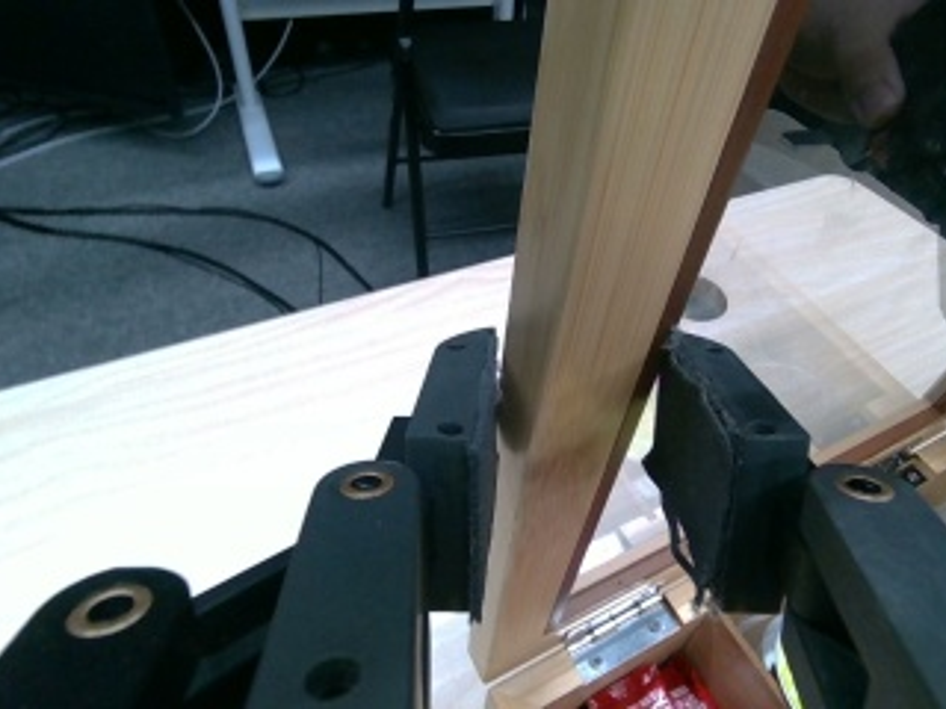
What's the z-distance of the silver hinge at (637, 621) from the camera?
Around 20.9 cm.
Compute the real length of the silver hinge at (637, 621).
3.5 cm or so.
